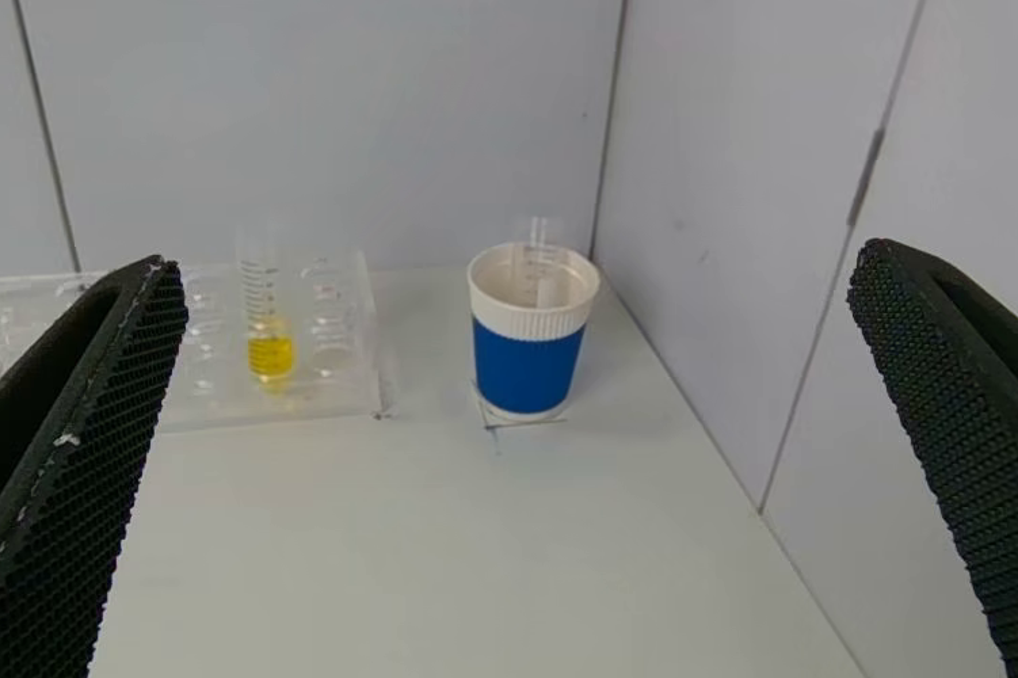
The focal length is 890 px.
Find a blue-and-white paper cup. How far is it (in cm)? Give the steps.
Location: (525, 336)
Endpoints: (473, 328), (582, 339)
Span in the image = √((582 - 473)² + (339 - 328)²) = 110 px
Real span ≈ 6.3 cm
Distance = focal length · real span / span in the image = 890 · 6.3 / 110 = 51.0 cm
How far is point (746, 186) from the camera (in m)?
0.474
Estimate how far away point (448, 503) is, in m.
0.480
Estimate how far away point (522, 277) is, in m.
0.521
